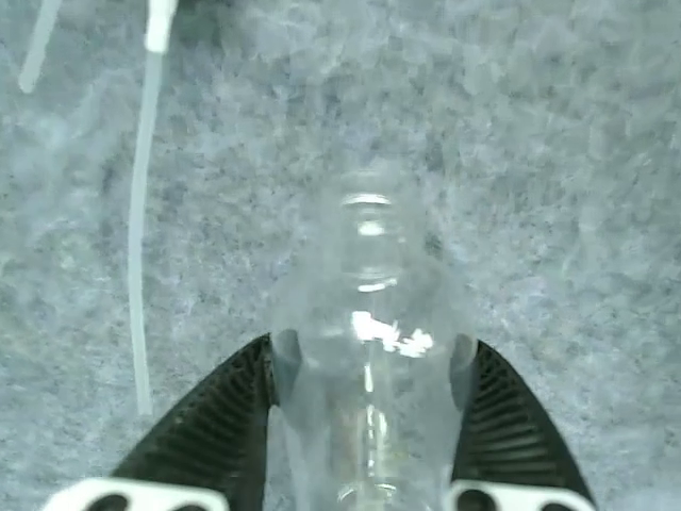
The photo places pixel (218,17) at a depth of 110 mm.
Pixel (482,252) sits 125 mm from the camera.
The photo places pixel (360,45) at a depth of 110 mm.
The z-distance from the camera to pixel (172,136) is 118 mm.
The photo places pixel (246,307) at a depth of 132 mm.
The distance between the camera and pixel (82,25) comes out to 111 mm.
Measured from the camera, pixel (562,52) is 110 mm away.
